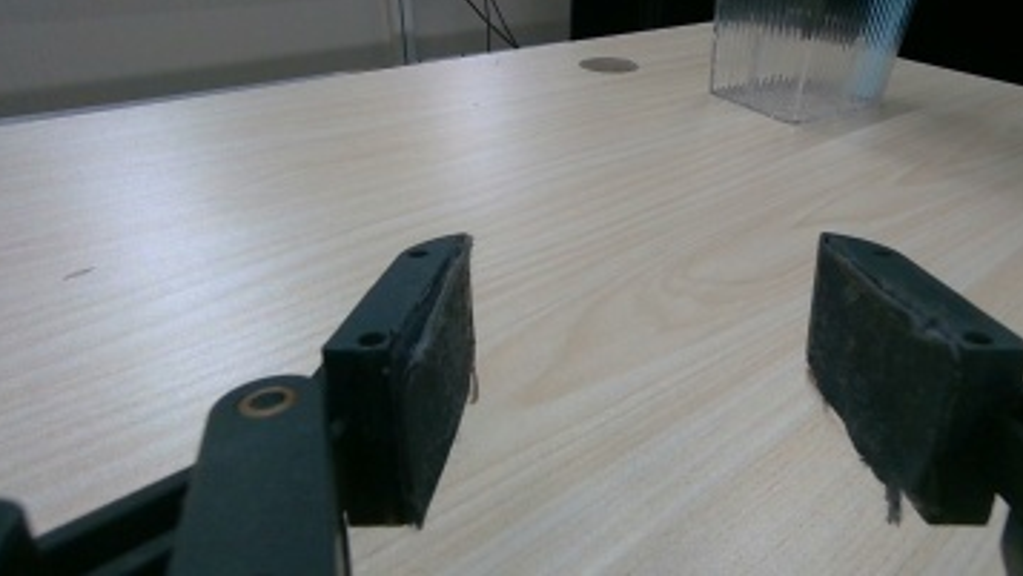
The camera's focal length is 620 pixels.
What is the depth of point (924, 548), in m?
0.15
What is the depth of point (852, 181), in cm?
33.1
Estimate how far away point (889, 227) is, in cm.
28.8
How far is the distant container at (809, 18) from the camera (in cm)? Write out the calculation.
Actual span ~ 12.4 cm
Edge pixels: (714, 5), (908, 19)
Span in pixels = sqrt((908 - 714)**2 + (19 - 5)**2) = 195 px
Distance from the camera = focal length * actual span / span in pixels = 620 * 12.4 / 195 = 39.4 cm
